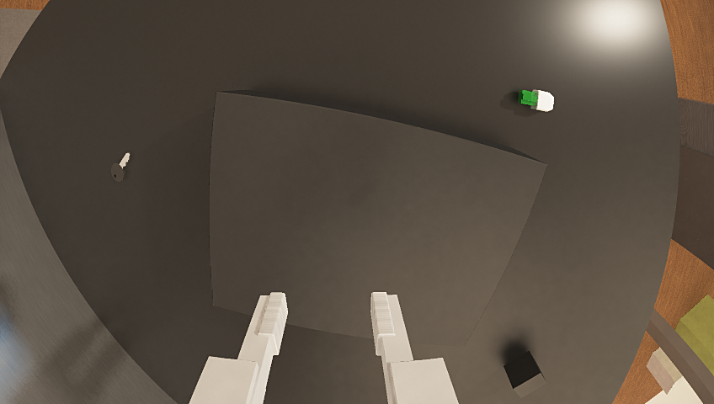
### how much left or right till im lined up with the key
(A) right: 22.9 cm
(B) left: 22.9 cm
B

### how much left or right till im lined up with the block @ column 524, row 374
(A) right: 24.3 cm
(B) left: 24.3 cm
A

### how much left or right till im lined up with the plug
(A) left: 17.0 cm
(B) right: 17.0 cm
B

### how much left or right till im lined up with the surface at column 237, row 314
(A) left: 11.7 cm
(B) right: 11.7 cm
A

### how much left or right till im lined up with the surface at column 577, row 204
(A) right: 25.1 cm
(B) left: 25.1 cm
A

